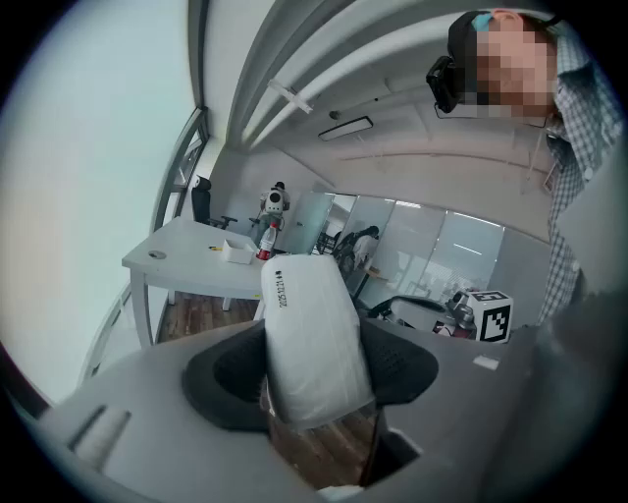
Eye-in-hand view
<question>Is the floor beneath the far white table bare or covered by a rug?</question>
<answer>The visible wood-look floor under the table is bare.</answer>
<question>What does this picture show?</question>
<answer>A fisheye view of a bright office-like room shows a gripper with dark fingers holding a white packet above a grey table, with people and a white table in view.</answer>
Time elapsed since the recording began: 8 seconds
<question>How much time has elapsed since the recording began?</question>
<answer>8 seconds</answer>
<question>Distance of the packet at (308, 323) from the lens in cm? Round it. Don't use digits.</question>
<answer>eight centimetres</answer>
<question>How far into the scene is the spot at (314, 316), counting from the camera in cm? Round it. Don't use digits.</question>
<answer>eight centimetres</answer>
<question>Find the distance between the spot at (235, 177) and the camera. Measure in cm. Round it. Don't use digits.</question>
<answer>two hundred eighty-seven centimetres</answer>
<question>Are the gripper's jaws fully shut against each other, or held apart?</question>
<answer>The gripper is partly open, with its jaws held apart around an object.</answer>
